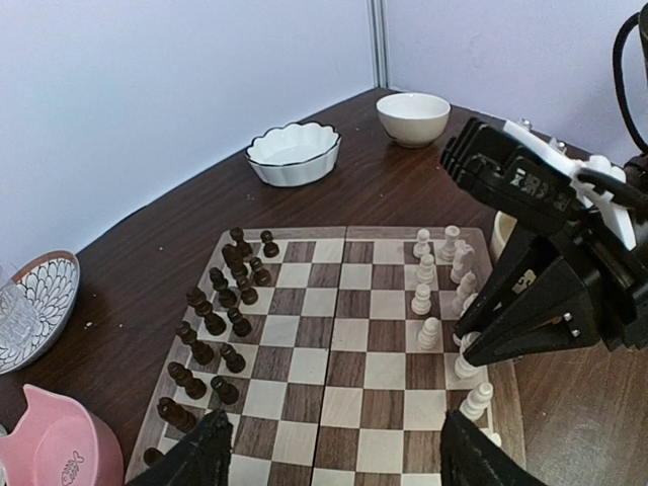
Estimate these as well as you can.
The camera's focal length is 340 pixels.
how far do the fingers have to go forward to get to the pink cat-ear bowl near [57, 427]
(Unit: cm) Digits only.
7.1
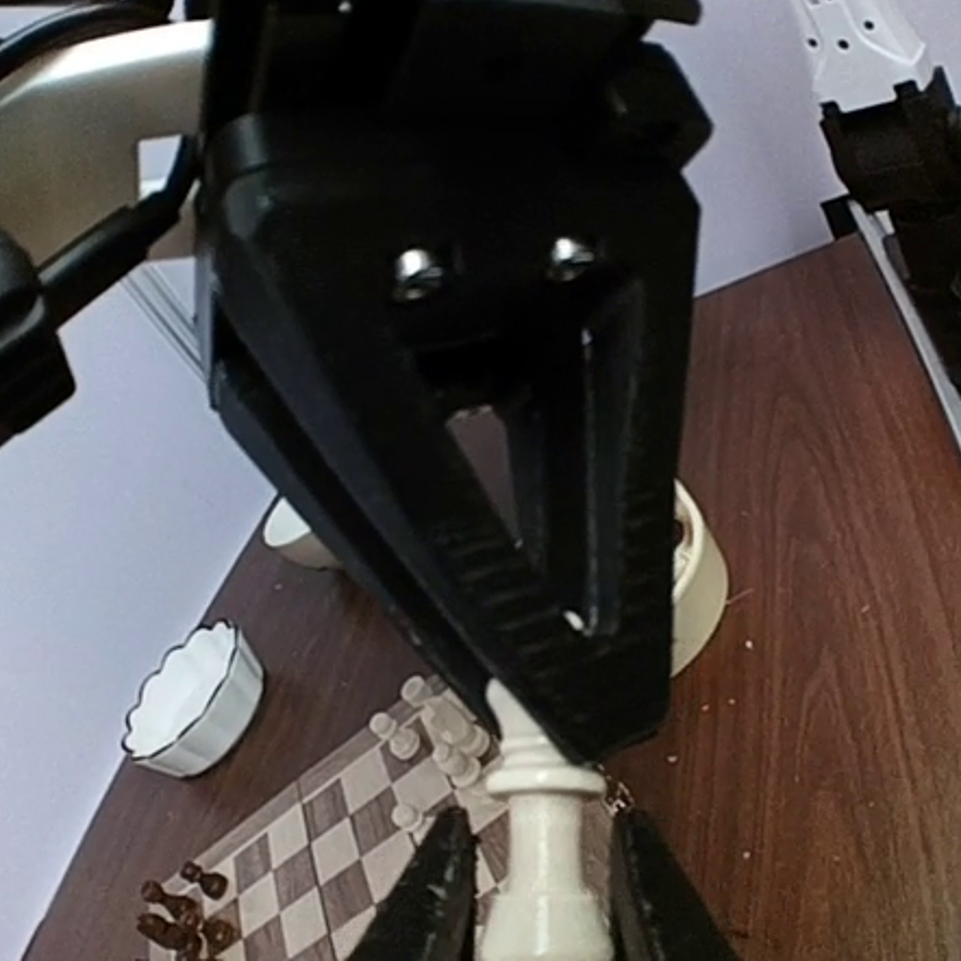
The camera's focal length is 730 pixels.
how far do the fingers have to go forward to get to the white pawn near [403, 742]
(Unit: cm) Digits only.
19.7
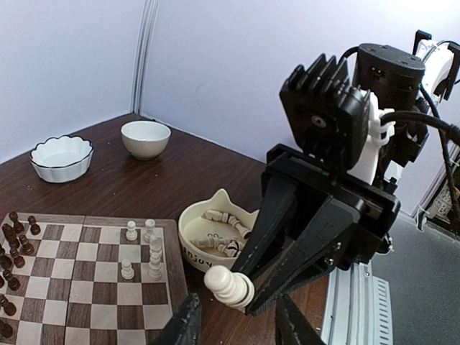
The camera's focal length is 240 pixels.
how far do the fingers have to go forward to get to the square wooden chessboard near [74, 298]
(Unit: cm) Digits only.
7.0
